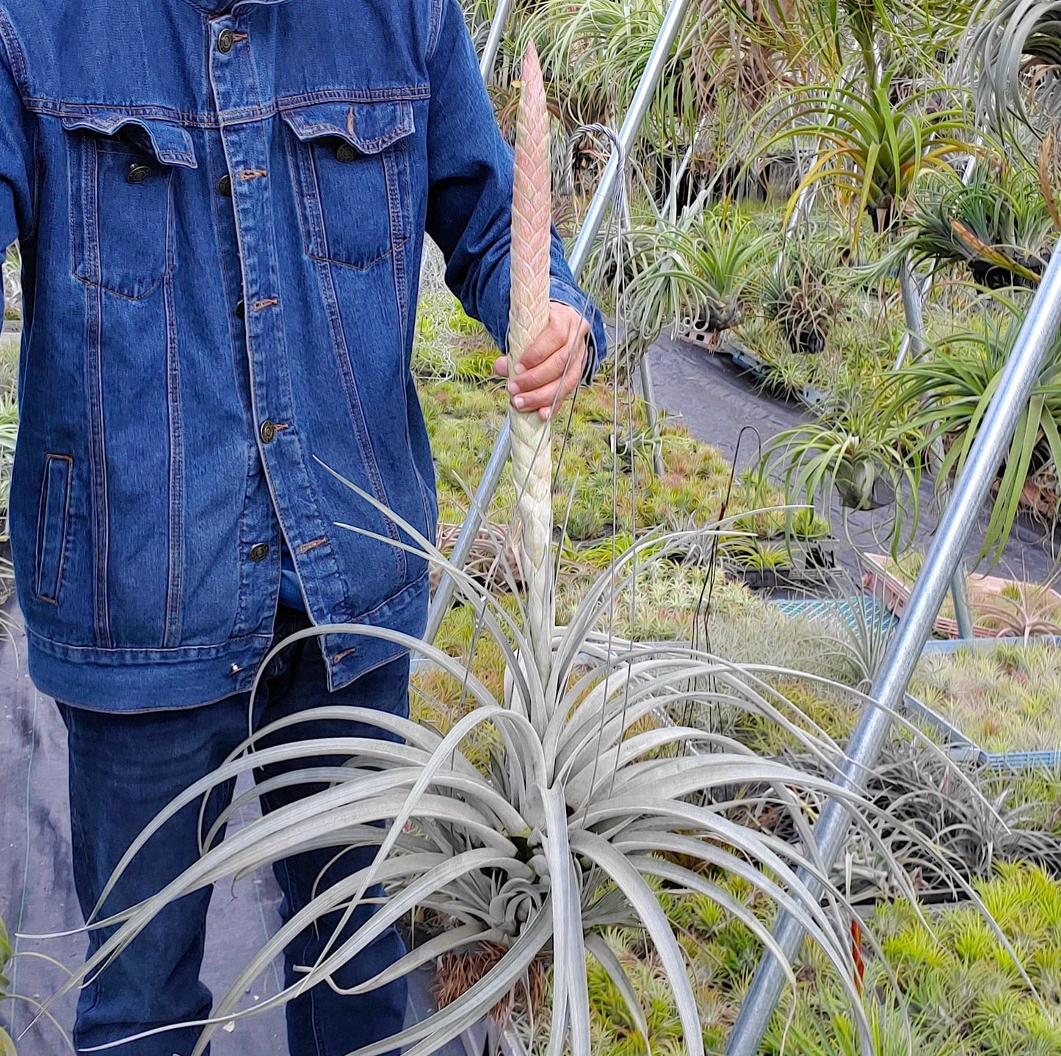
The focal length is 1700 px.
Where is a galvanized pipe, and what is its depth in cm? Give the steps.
Position in the image: (918, 350)
Endpoints: (905, 261), (965, 637)
Apparent size = √((965 − 905)² + (637 − 261)²) = 381 px
True size ≈ 76.8 cm
Distance = focal length × true size ÷ apparent size = 1700 × 76.8 ÷ 381 = 342.7 cm
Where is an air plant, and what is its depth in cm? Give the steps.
Position in the image: (874, 143)
Endpoints: (770, 141), (965, 147)
Apparent size = √((965 − 770)² + (147 − 141)²) = 195 px
True size ≈ 34.6 cm
Distance = focal length × true size ÷ apparent size = 1700 × 34.6 ÷ 195 = 301.6 cm
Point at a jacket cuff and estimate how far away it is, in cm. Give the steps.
Position in the image: (590, 317)
Endpoints: (554, 275), (600, 363)
Apparent size = √((600 − 554)² + (363 − 275)²) = 99 px
True size ≈ 9.6 cm
Distance = focal length × true size ÷ apparent size = 1700 × 9.6 ÷ 99 = 164.8 cm
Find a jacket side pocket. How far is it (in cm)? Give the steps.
Position in the image: (53, 526)
Endpoints: (47, 601), (59, 454)
Apparent size = √((59 − 47)² + (601 − 454)²) = 147 px
True size ≈ 14.2 cm
Distance = focal length × true size ÷ apparent size = 1700 × 14.2 ÷ 147 = 164.2 cm
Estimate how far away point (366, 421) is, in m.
1.74
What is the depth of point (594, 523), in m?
4.61
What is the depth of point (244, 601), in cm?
169.1
